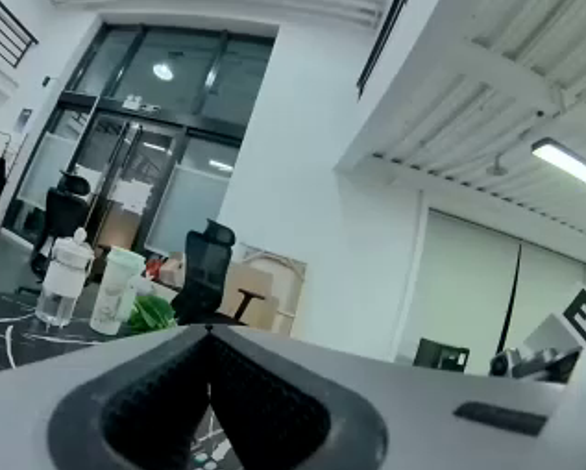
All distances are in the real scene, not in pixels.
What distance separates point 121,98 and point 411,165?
176.29 inches

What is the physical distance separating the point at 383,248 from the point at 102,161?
13.605 ft

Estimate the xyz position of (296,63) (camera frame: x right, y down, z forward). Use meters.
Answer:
(0.170, -2.476, 3.706)

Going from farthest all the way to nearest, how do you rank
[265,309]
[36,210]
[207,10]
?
[207,10]
[36,210]
[265,309]

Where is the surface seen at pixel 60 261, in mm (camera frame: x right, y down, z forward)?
(-450, 71, 430)

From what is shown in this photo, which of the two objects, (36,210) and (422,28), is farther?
(36,210)

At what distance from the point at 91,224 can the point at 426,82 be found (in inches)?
168.92

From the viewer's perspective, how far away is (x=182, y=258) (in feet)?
10.386

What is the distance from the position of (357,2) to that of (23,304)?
515.1 cm

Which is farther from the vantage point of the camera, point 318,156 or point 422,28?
point 318,156

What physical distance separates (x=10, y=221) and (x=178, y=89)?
3.728 m

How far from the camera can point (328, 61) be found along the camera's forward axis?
3753 millimetres

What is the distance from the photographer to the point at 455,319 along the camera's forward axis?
365.4 centimetres

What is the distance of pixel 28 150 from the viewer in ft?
10.341

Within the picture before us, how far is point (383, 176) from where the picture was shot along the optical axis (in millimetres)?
3572

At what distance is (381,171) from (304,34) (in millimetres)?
2466

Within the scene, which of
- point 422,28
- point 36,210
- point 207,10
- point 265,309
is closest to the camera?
point 422,28

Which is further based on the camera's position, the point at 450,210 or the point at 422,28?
the point at 450,210

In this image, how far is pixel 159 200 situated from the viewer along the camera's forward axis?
11.683 feet

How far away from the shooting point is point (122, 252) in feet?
1.787

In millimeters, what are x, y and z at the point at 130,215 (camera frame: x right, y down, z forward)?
(-2256, -228, 3462)

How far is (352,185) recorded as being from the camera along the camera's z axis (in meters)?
3.520

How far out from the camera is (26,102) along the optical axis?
10.003ft
